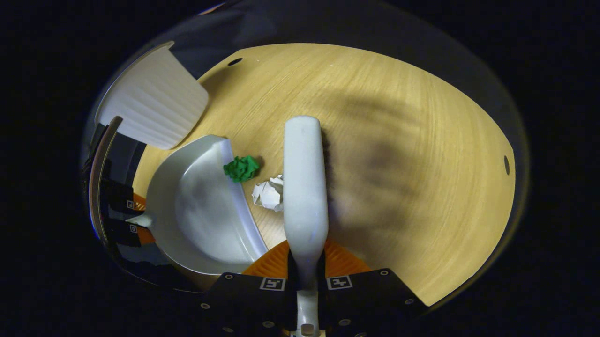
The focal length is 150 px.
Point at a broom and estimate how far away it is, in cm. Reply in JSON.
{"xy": [304, 187], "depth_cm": 11.1}
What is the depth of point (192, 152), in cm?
19.5
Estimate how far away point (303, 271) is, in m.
0.10
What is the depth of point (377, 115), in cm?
17.2
